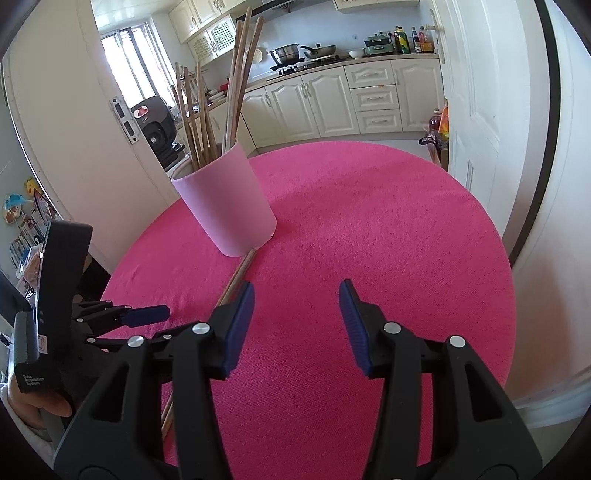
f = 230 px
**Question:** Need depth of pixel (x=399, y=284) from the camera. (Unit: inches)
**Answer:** That's 6.4 inches.

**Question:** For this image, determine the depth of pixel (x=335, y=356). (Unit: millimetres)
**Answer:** Roughly 138 millimetres.

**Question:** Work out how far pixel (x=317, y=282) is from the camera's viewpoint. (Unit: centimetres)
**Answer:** The camera is 19.1 centimetres from pixel (x=317, y=282).

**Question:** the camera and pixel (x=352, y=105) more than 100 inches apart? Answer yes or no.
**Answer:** no

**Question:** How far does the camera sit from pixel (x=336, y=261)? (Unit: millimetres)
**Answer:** Roughly 201 millimetres from the viewpoint.

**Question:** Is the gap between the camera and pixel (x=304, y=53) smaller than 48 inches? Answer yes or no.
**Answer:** no

